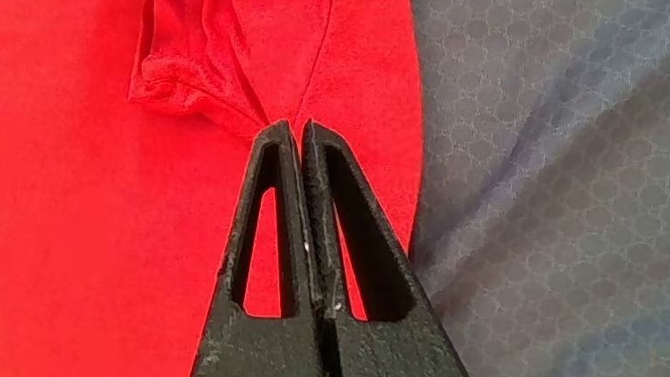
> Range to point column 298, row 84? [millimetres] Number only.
200
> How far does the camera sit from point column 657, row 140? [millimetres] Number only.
185
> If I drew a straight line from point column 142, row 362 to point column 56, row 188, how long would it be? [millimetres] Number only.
86
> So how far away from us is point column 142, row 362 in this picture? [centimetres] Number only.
23.0
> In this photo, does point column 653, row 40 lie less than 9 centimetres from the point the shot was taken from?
no
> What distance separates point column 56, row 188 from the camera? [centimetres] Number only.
24.2
